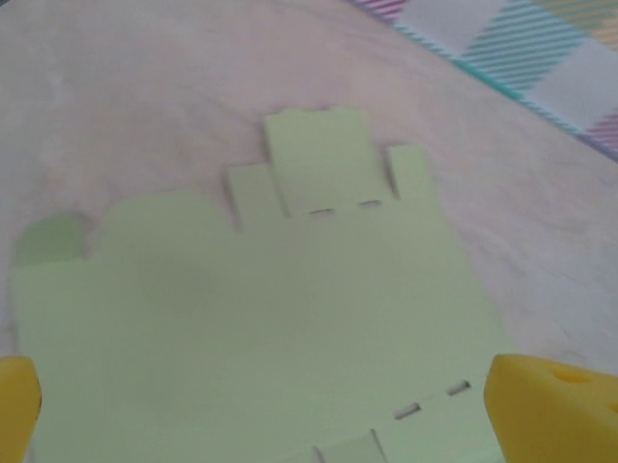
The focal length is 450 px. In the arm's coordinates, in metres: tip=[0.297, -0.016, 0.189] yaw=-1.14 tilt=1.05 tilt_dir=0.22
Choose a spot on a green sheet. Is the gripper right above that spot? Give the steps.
Green sheet: pixel (265, 312)
Going straight down, the gripper lands at: (150, 446)
Offset right in the image ~ 0.063 m
Offset up in the image ~ 0.077 m
Image right, in the arm's axes = (cos(yaw), sin(yaw)) = (cos(-1.14), sin(-1.14)) = (0.418, -0.909)
Image up, in the arm's axes = (-sin(yaw), cos(yaw)) = (0.909, 0.418)
Move = offset right * image right + offset up * image up = 0.063 * (0.418, -0.909) + 0.077 * (0.909, 0.418) = (0.096, -0.025) m
Target = tip + move = (0.297, -0.016) + (0.096, -0.025) = (0.393, -0.041) m
Distance to move = sqrt(0.096**2 + (-0.025)**2) = 0.099 m
Lined up (within 0.02 m)? 0.099 >= 0.02, so no
